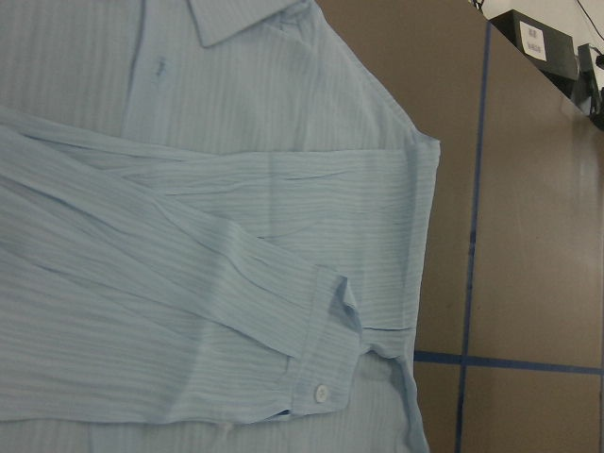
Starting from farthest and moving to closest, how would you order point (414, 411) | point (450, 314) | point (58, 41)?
point (450, 314) > point (414, 411) > point (58, 41)

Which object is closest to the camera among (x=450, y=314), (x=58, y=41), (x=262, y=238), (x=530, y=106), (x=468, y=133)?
(x=58, y=41)

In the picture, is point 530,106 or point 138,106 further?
point 530,106

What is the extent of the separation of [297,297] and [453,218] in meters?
0.221

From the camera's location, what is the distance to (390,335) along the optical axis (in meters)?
0.372

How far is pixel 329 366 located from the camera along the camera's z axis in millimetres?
334

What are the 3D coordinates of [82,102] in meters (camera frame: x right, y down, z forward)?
(-0.120, -0.069, 0.240)

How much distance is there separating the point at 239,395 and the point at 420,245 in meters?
0.209

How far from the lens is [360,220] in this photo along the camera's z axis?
0.369 metres

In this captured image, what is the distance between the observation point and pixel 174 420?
0.256m

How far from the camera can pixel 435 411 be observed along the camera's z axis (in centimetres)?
42.0

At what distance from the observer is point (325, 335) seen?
0.332 meters

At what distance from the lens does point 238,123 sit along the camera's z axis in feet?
0.988

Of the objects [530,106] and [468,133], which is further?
[530,106]

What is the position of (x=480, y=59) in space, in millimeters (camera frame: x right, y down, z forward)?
(209, -198, 513)

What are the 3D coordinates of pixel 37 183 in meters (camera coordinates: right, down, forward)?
(-0.135, -0.023, 0.223)

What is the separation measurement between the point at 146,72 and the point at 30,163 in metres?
0.086

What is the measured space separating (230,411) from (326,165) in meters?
0.192

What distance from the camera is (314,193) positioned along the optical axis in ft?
1.115

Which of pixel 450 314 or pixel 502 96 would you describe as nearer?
pixel 450 314

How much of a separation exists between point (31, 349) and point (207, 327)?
0.308 ft

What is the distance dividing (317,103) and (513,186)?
0.323 m

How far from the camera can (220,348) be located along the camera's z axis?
0.278m
